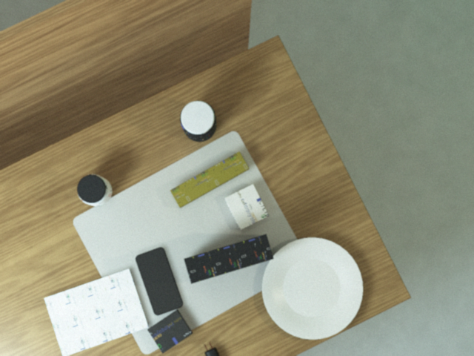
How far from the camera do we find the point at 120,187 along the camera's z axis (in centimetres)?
206.7

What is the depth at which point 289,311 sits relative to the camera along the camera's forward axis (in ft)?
6.67

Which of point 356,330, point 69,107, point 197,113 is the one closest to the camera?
point 197,113

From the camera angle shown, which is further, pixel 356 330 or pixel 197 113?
pixel 356 330

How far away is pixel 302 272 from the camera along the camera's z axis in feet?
6.71

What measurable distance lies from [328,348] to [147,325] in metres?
1.05

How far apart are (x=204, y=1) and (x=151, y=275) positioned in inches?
27.86

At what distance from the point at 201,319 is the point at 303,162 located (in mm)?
465

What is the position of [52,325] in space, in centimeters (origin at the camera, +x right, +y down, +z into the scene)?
(-45.1, 36.0, 202.3)

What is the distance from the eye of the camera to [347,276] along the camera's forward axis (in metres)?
2.04

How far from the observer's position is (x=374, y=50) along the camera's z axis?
298.5cm

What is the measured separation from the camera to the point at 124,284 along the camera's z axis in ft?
6.67

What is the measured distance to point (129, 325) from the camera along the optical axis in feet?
6.64

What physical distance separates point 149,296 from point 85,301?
15.6 centimetres

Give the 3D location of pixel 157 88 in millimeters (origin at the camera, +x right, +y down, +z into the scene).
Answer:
(-270, -303, 2801)

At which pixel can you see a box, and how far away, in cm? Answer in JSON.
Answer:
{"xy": [209, 179], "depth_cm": 203.2}

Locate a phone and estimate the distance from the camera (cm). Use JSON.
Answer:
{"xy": [158, 281], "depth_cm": 203.7}

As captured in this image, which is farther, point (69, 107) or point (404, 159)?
point (404, 159)

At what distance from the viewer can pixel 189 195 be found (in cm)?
202.8
